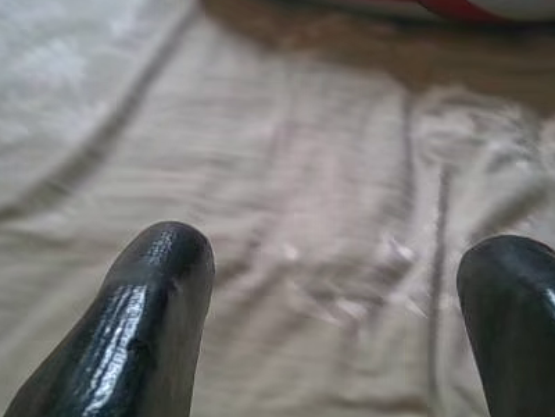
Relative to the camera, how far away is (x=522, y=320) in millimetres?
78

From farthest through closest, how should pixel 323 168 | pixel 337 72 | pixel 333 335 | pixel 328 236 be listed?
pixel 337 72 → pixel 323 168 → pixel 328 236 → pixel 333 335

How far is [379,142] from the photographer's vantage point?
52.6 cm

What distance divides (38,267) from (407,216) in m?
0.283

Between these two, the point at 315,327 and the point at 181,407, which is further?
the point at 315,327

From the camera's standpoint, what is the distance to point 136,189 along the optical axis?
0.460 metres

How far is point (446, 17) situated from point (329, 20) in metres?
0.137

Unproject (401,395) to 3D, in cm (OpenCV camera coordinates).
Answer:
(7.8, 11.8, 34.5)

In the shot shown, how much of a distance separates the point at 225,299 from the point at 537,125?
382 millimetres

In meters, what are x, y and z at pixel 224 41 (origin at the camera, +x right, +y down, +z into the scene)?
(-0.060, -0.186, 0.634)

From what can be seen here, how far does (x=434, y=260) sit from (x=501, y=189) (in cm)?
11.7

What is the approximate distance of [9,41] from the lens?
601 millimetres

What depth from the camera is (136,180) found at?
18.45 inches

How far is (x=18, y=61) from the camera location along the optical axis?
0.576 meters

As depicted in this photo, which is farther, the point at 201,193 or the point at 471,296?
the point at 201,193

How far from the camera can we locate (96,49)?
1.972ft

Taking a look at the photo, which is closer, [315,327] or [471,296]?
[471,296]

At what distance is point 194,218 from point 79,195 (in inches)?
3.74

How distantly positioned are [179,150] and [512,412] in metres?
0.442

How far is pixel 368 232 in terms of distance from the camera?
440mm

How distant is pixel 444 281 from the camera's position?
16.14 inches

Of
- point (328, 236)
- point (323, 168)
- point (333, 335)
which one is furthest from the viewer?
point (323, 168)

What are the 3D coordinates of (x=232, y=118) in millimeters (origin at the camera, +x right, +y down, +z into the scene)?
(-43, -84, 536)
